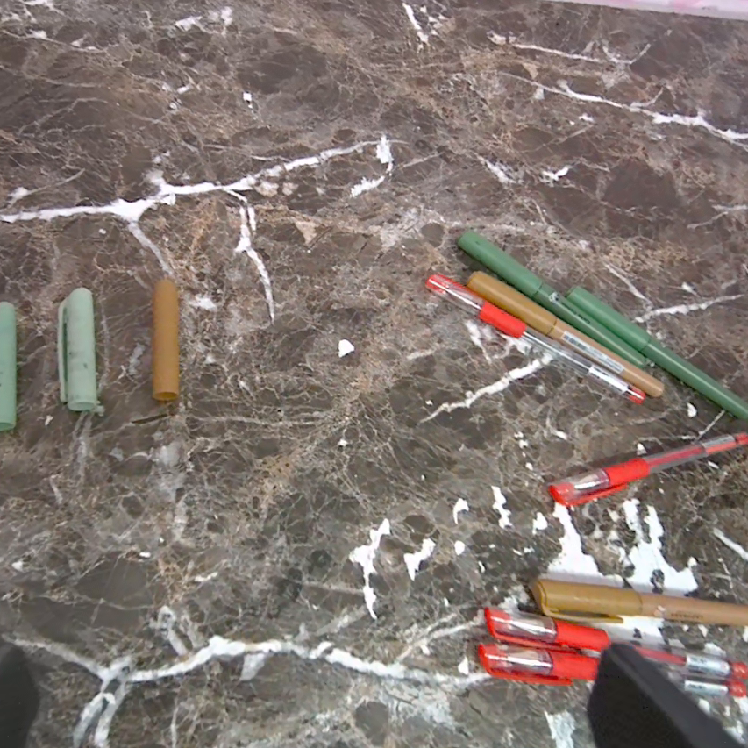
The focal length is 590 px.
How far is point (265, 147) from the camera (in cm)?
37.7
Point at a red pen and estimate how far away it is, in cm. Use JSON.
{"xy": [575, 491], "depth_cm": 32.6}
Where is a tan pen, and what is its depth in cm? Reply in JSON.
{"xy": [481, 283], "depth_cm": 36.2}
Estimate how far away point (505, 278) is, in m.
0.375
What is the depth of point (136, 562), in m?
0.268
